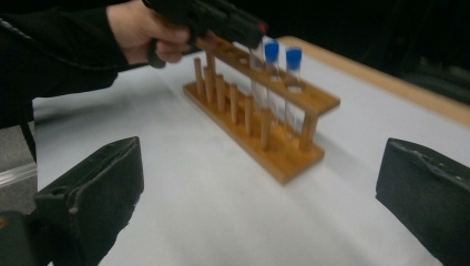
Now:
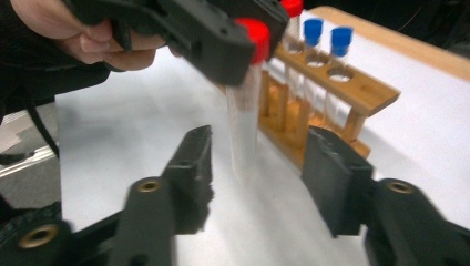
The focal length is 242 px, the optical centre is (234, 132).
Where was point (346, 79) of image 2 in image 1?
[300, 91]
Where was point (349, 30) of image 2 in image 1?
[299, 50]
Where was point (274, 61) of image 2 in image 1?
[243, 77]
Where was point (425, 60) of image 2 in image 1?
[371, 82]
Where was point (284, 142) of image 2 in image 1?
[251, 146]
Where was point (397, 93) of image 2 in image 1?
[337, 100]
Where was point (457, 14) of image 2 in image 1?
[402, 50]
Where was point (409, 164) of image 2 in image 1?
[357, 163]
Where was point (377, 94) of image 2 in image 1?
[322, 100]
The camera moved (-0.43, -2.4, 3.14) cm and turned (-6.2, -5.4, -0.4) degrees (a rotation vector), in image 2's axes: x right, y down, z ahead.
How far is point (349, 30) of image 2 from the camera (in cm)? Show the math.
Match in image 1: (299, 50)
Lens distortion: small
Corrected for the turn = (299, 50) rotated by (6.2, 5.4, 0.4) degrees = (328, 17)
Disparity in x = 328 - 349 = -21 px
Pixels from centre = 328 - 234 = 94 px
Depth = (focal length × move right - pixels from centre × move ahead) / disparity = (242 × (-0.43) - 94 × 3.14) / (-21) = (-104.06 - 295.16) / (-21) = -399.22 / (-21) = 19.0 cm
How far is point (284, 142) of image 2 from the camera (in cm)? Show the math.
Match in image 1: (251, 146)
Lens distortion: small
Corrected for the turn = (251, 146) rotated by (6.2, 5.4, 0.4) degrees = (274, 120)
Disparity in y = 120 - 142 = -22 px
Pixels from centre = 120 - 132 = -12 px
Depth = (focal length × move down - pixels from centre × move ahead) / disparity = (242 × (-2.4) - (-12) × 3.14) / (-22) = (-580.8 - (-37.68)) / (-22) = -543.12 / (-22) = 24.7 cm
